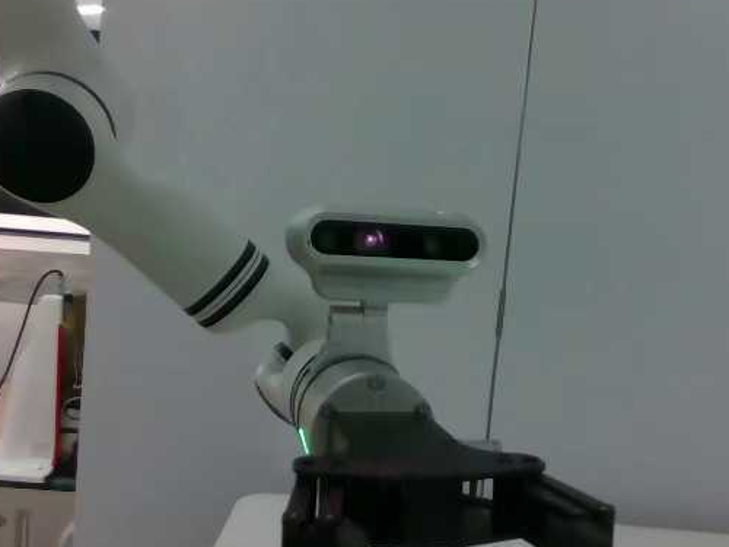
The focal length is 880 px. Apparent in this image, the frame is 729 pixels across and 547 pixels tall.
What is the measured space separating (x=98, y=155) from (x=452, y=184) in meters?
0.42

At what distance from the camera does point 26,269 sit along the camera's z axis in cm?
492.9

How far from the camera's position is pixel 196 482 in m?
0.86

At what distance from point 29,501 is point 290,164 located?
1.58 meters

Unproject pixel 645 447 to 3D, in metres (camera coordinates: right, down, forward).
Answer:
(0.264, 0.163, 0.825)

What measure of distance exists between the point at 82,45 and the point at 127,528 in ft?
1.87

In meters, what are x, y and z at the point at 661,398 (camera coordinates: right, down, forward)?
(0.278, 0.118, 0.819)

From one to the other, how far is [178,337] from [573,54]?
0.44 meters

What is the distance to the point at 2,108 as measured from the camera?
1.325 ft

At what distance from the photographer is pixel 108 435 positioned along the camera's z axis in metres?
0.86

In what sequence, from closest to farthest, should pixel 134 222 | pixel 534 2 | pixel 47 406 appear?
pixel 134 222
pixel 534 2
pixel 47 406

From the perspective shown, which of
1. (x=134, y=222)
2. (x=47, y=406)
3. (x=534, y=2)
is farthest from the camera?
(x=47, y=406)

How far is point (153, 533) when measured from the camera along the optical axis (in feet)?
2.85

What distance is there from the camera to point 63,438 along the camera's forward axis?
2077mm

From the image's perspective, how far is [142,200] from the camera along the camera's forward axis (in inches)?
17.65

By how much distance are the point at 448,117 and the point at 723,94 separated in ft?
0.81

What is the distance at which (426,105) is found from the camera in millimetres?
789

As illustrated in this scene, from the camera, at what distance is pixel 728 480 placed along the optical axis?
82.5 centimetres

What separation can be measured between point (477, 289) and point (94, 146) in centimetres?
45.7

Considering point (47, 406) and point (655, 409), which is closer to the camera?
point (655, 409)

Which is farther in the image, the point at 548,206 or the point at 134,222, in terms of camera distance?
the point at 548,206

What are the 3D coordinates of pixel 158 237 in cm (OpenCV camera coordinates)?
(-10.5, -1.9, 45.8)
